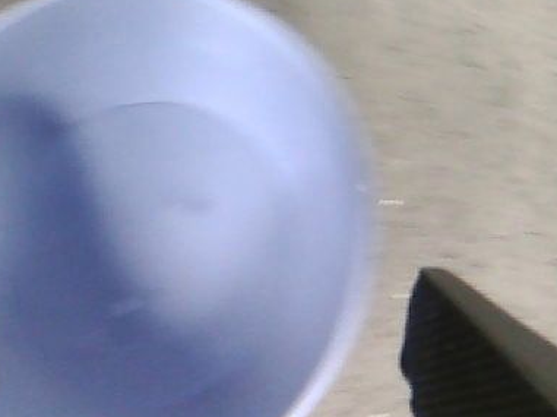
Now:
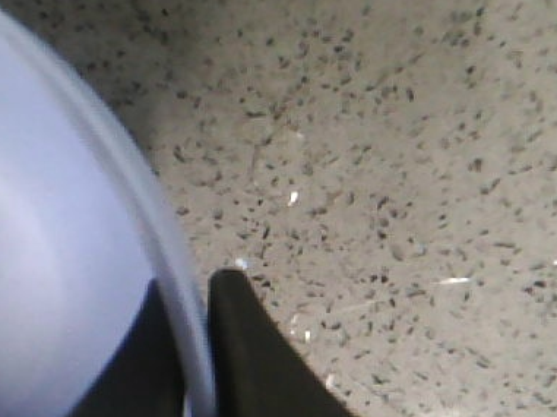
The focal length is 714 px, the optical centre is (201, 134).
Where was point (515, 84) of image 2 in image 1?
[533, 129]
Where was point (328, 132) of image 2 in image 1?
[412, 155]
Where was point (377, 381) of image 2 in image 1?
hidden
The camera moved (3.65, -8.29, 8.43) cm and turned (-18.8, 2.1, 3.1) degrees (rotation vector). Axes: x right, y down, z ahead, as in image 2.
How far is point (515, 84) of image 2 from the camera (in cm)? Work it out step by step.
Same point in image 1: (533, 129)
Lens distortion: small
Corrected for the turn = (533, 129) rotated by (18.8, -2.1, -3.1) degrees = (514, -131)
Shift in y = -131 − 84 = -215 px
Pixels from centre = -131 − 134 = -265 px
Depth = (focal length × move down − pixels from centre × move ahead) / shift = (714 × (-8.29) − (-265) × 8.43) / (-215) = (-5919.06 − (-2233.95)) / (-215) = -3685.11 / (-215) = 17.1 cm
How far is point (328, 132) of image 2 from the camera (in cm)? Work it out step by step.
Same point in image 1: (412, 155)
Lens distortion: small
Corrected for the turn = (412, 155) rotated by (18.8, -2.1, -3.1) degrees = (387, -96)
Shift in y = -96 − 132 = -228 px
Pixels from centre = -96 − 134 = -230 px
Depth = (focal length × move down − pixels from centre × move ahead) / shift = (714 × (-8.29) − (-230) × 8.43) / (-228) = (-5919.06 − (-1938.9)) / (-228) = -3980.16 / (-228) = 17.5 cm
